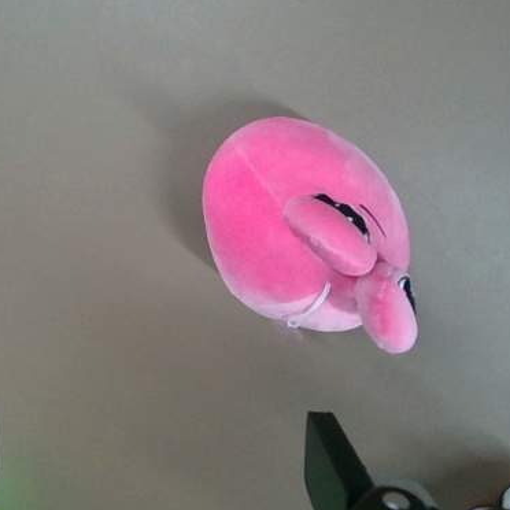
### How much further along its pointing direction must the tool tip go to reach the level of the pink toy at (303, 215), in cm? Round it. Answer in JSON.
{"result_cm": 17}

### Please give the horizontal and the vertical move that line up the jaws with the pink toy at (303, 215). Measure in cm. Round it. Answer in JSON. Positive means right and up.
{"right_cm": 8, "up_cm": 6}

